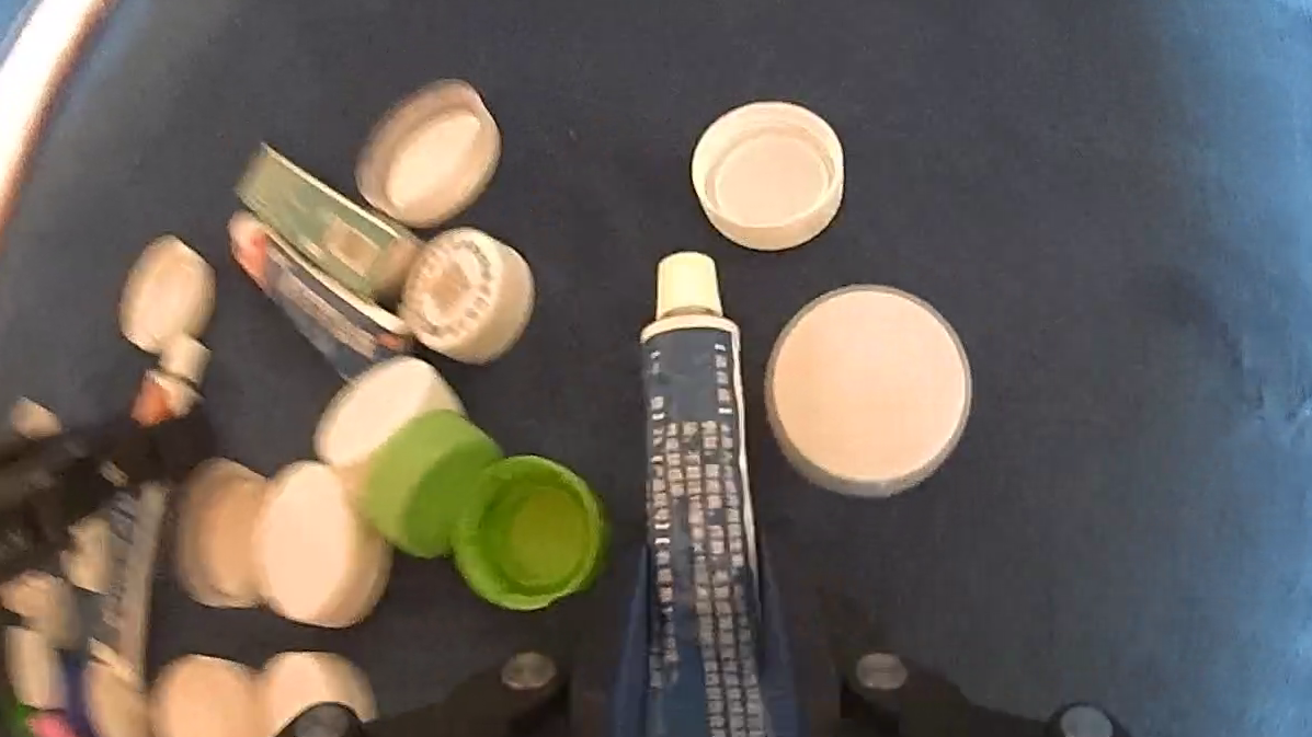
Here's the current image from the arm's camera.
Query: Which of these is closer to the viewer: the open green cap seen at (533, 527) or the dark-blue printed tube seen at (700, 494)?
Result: The dark-blue printed tube.
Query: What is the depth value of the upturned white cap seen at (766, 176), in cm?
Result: Approximately 15.3 cm.
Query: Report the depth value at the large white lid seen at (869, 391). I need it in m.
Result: Approximately 0.129 m.
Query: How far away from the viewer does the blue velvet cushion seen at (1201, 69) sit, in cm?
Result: Approximately 13.7 cm.
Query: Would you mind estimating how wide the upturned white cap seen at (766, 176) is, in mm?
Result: Approximately 36 mm.
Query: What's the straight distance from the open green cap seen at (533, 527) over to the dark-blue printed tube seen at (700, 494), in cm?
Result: Approximately 4.7 cm.
